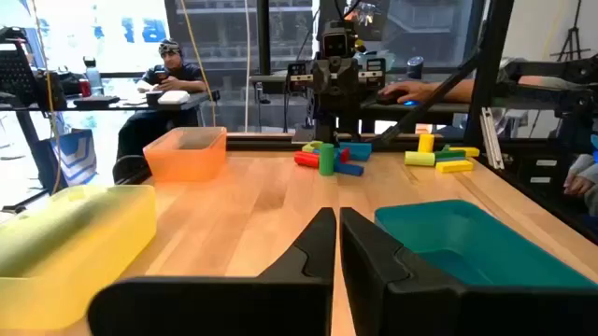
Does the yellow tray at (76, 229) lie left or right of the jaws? left
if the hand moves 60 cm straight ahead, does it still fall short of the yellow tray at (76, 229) no
